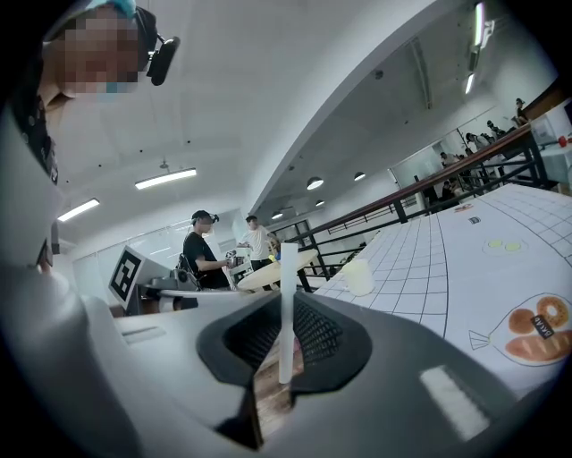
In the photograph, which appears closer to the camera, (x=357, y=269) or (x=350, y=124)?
(x=357, y=269)

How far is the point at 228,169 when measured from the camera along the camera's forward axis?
3505mm

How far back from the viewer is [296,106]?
1408 millimetres

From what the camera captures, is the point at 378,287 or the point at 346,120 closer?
the point at 378,287

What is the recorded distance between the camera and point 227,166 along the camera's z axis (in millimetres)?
3408

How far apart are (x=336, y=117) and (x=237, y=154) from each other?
289.9 cm

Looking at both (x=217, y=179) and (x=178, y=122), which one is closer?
(x=178, y=122)

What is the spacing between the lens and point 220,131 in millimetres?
2384

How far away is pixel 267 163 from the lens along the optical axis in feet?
7.621

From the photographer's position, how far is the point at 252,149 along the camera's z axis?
2.700 m

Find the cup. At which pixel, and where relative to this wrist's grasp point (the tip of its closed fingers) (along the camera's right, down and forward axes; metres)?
(359, 278), offset (0.215, 0.096, 0.242)

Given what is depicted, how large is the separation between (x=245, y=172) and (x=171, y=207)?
2.180 m

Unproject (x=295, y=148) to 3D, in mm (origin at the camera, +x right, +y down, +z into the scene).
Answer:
(115, -1100, 1757)

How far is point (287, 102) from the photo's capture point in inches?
59.17

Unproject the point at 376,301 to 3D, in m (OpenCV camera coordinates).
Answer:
(0.236, 0.196, 0.292)

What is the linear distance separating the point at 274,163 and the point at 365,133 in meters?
4.400

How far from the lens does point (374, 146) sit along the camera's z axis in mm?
4697

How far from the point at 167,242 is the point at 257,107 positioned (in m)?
3.590

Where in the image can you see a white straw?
(289,304)
